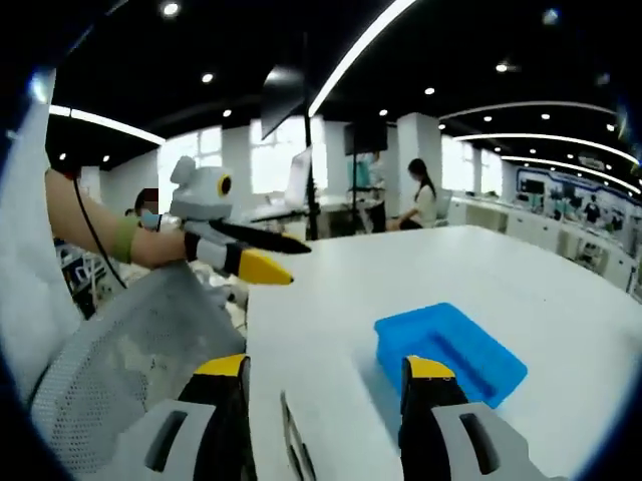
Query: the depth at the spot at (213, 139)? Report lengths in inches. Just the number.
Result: 134.9
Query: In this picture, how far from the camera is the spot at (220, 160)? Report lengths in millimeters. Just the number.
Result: 3642
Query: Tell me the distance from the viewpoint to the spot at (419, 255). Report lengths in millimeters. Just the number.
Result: 598
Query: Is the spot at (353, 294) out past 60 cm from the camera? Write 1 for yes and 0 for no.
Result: 0
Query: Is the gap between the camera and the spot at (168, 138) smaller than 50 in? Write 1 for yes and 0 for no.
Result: 0
